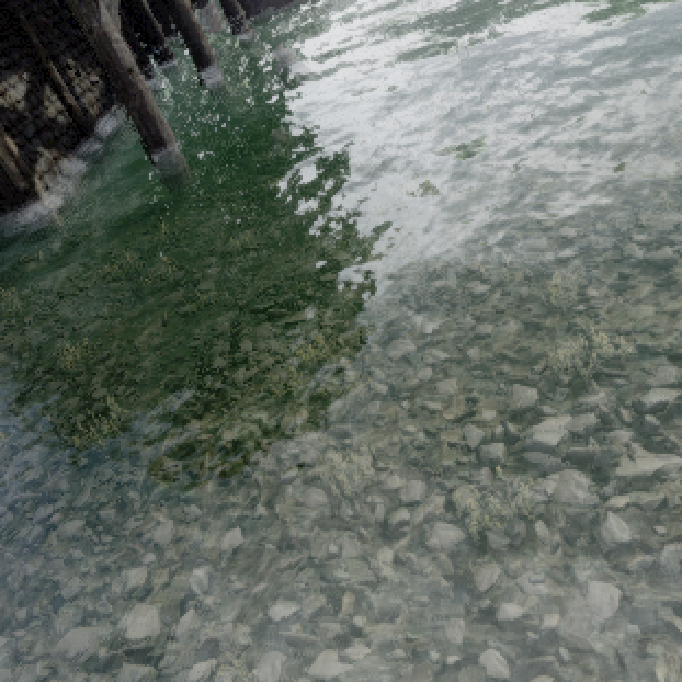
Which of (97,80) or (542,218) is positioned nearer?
(542,218)

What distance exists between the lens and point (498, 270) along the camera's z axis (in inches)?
236

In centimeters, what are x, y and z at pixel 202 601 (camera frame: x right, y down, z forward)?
(-82, 154, 421)

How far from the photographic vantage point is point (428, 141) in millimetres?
8995

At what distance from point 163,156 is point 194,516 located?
281 inches

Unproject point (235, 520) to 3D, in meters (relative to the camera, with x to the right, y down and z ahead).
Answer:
(-0.70, 1.18, 4.69)

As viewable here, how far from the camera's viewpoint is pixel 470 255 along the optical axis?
639 centimetres

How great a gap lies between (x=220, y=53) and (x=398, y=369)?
49.2ft

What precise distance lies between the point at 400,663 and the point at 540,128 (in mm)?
6468

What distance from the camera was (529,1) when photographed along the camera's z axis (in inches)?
498

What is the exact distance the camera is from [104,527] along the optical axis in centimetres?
503

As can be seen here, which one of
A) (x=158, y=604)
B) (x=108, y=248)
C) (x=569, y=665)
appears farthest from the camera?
(x=108, y=248)

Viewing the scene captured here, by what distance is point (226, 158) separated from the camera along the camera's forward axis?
36.6 feet

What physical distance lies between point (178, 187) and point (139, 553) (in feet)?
23.5

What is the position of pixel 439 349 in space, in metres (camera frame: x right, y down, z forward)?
(0.76, 0.06, 5.42)

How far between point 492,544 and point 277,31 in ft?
56.4

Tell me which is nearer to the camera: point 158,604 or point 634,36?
point 158,604

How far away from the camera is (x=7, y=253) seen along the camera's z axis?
34.5ft

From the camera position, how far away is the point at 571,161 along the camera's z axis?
7241 mm

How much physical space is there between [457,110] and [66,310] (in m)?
5.73

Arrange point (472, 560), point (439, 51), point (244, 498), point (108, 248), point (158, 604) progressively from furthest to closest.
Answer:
point (439, 51) → point (108, 248) → point (244, 498) → point (158, 604) → point (472, 560)

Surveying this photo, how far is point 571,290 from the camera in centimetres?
547

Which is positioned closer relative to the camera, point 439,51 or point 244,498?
point 244,498
